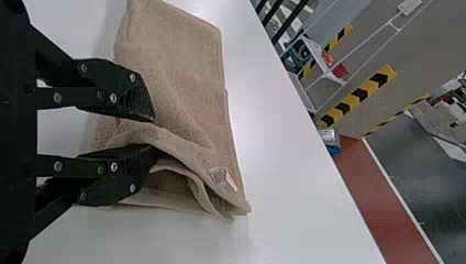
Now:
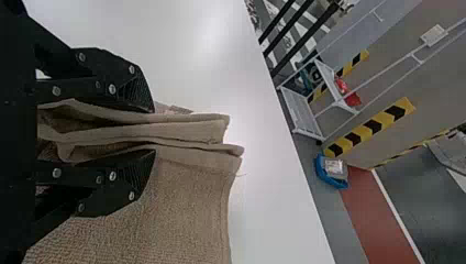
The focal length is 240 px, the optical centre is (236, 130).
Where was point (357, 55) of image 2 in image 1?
[342, 30]
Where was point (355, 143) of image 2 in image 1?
[345, 112]
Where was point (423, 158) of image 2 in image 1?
[411, 128]
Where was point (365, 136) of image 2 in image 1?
[353, 105]
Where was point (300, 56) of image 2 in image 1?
[287, 37]
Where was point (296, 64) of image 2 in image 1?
[284, 44]
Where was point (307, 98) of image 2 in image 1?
[297, 75]
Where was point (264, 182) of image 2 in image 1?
[271, 97]
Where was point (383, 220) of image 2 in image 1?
[375, 181]
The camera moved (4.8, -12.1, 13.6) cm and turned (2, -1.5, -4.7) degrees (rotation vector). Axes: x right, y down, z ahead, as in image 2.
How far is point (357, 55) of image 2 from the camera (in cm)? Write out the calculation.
Match in image 1: (342, 30)
Lens distortion: small
Without the rotation = (342, 30) rotated by (-2, 1.5, 4.7) degrees = (356, 48)
Disparity in y = 48 - 55 = -7 px, too small to triangulate
Depth by eye ≈ 223.3 cm
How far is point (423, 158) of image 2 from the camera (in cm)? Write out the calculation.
Match in image 1: (411, 128)
Lens distortion: small
Without the rotation = (411, 128) rotated by (-2, 1.5, 4.7) degrees = (420, 151)
Disparity in y = 151 - 158 = -7 px, too small to triangulate
Depth by eye ≈ 440.1 cm
